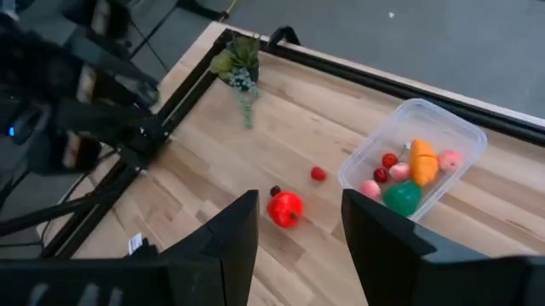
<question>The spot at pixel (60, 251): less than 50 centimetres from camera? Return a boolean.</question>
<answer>False</answer>
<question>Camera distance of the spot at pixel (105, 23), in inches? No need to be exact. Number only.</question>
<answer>11</answer>
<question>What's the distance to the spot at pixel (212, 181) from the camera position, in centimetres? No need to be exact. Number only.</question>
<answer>59</answer>
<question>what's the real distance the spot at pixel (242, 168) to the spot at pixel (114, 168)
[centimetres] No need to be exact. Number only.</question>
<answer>36</answer>
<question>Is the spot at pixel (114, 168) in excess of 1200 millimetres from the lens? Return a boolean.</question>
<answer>False</answer>
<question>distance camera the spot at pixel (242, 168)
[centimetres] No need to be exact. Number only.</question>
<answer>57</answer>
